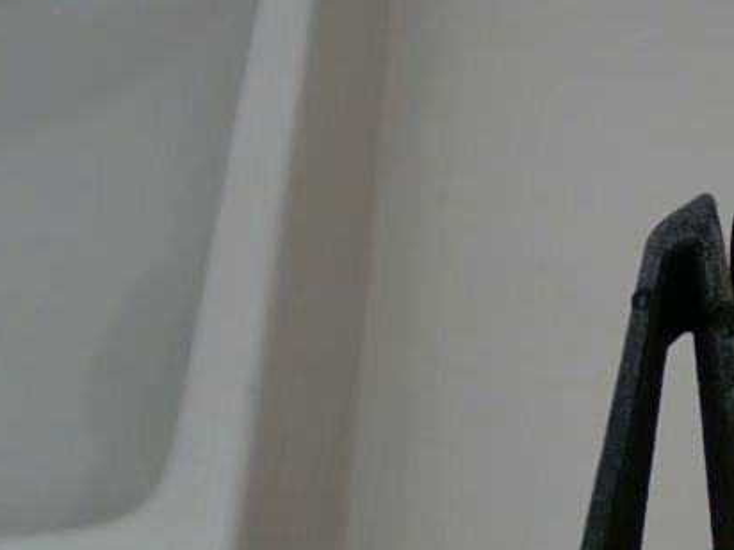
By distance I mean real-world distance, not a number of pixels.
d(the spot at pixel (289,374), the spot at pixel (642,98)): 6 inches
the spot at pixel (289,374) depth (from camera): 10 inches
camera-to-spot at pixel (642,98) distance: 13 inches
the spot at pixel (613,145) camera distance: 13 inches
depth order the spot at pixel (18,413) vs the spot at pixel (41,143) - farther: The spot at pixel (41,143)
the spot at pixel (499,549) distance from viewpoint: 10 inches
